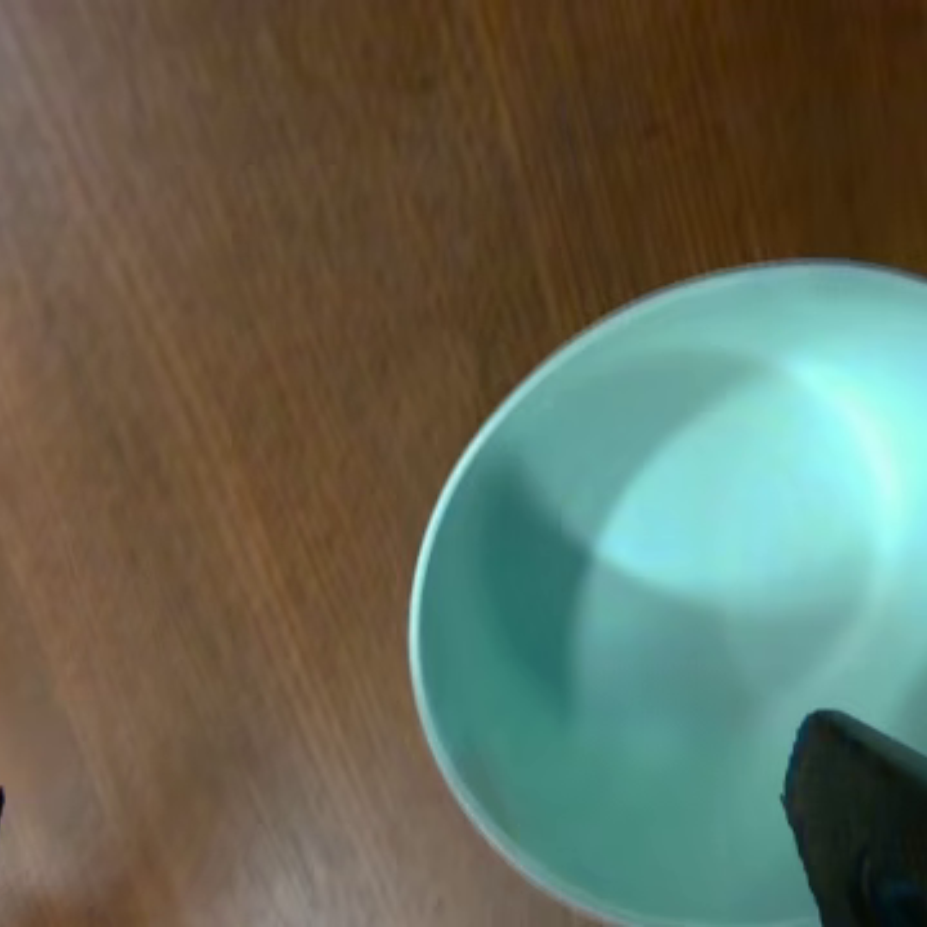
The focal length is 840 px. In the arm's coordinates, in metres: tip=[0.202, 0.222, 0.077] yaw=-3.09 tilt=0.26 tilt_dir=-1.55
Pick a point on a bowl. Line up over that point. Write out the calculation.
Bowl: at (784, 518)
Where the gripper would land: (392, 540)
Offset right in the picture ≈ 0.085 m
Offset up in the picture ≈ 0.007 m
Picture right, in the arm's axes = (cos(yaw), sin(yaw)) = (cos(-3.09), sin(-3.09)) = (-0.999, -0.052)
Picture up, in the arm's axes = (-sin(yaw), cos(yaw)) = (0.052, -0.999)
Move = offset right × picture right + offset up × picture up = 0.085 × (-0.999, -0.052) + 0.007 × (0.052, -0.999) = (-0.085, -0.011) m
New position = tip + move = (0.202, 0.222) + (-0.085, -0.011) = (0.117, 0.211) m
Length of the move = √((-0.085)² + (-0.011)²) = 0.086 m
Lined up already (within 0.02 m)? 0.086 ≥ 0.02, so no
